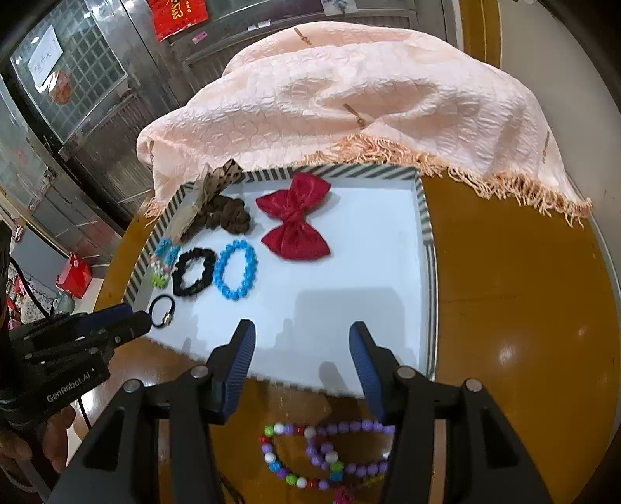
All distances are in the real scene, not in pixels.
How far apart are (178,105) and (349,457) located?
0.884 m

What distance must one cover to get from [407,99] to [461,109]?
0.238ft

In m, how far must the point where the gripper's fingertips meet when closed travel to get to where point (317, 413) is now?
0.092

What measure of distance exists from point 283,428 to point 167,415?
12.8 cm

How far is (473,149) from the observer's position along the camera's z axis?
217 millimetres

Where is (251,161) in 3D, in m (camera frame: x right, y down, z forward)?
(-0.079, -0.169, 0.355)

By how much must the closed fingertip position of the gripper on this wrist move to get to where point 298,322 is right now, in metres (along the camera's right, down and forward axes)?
(-0.003, 0.015, 0.078)

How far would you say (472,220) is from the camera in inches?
8.35

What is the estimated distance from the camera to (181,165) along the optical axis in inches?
13.96

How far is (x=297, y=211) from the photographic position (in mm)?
250

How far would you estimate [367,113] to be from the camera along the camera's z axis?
29.3cm

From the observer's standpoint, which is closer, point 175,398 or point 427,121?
point 175,398

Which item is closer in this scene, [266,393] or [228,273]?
[266,393]

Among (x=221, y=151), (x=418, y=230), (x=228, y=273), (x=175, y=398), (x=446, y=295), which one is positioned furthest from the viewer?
(x=221, y=151)

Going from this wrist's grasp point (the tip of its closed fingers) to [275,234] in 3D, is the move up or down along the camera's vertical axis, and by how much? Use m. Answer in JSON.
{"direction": "up", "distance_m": 0.067}

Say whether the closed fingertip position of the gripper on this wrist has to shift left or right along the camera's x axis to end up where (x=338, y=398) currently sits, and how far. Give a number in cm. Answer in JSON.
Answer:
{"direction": "right", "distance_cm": 2.9}

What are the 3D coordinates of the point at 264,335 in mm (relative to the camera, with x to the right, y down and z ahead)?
(-33, 64, 209)

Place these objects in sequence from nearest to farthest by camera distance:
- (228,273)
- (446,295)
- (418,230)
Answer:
(446,295) < (418,230) < (228,273)

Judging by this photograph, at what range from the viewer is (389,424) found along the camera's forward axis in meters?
0.064

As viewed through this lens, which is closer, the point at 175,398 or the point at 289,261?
the point at 175,398

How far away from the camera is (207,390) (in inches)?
2.79

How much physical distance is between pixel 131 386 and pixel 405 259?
0.226m

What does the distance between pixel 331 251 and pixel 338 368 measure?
4.45 inches

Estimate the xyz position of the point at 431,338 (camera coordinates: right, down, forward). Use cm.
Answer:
(9.6, 5.4, 14.9)

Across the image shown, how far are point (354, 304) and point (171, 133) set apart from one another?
423mm

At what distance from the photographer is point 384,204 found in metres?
0.249

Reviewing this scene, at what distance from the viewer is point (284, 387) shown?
0.182m
